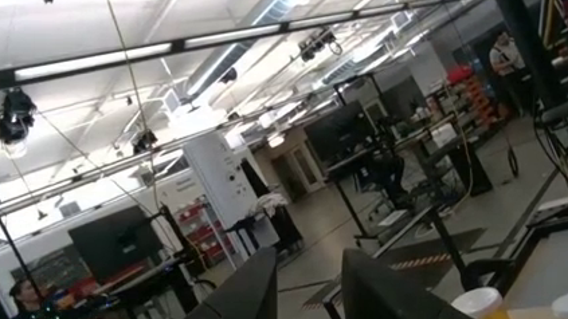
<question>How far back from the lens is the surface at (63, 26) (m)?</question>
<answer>About 2.90 m.</answer>
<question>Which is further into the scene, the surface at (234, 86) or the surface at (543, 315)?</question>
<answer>The surface at (234, 86).</answer>
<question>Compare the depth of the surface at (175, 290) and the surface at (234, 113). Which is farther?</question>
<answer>The surface at (234, 113).</answer>
